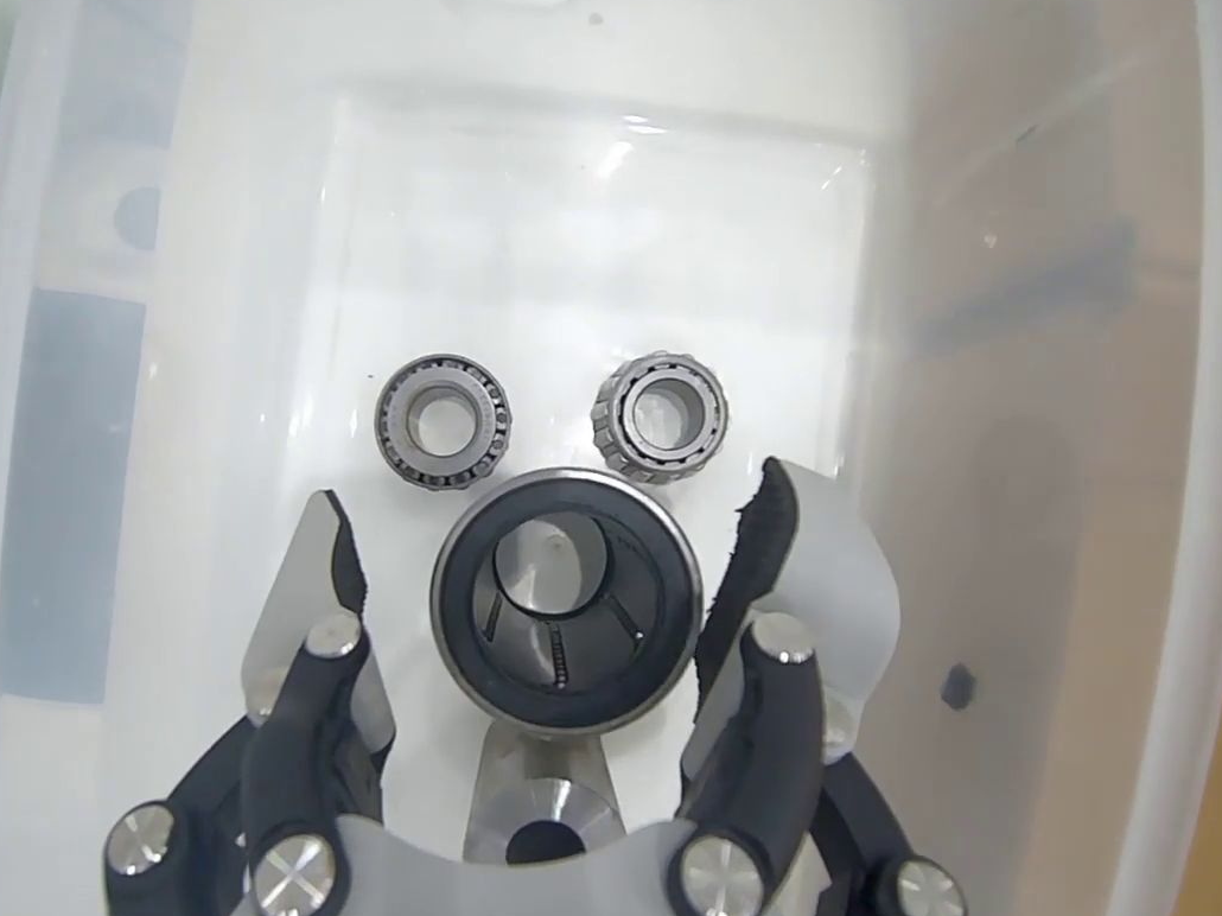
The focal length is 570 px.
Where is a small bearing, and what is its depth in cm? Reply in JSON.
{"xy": [439, 415], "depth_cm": 16.5}
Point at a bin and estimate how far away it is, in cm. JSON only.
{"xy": [929, 167], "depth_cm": 14.5}
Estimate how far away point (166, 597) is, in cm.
17.6
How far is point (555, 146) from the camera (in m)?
0.171
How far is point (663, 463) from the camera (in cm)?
16.1
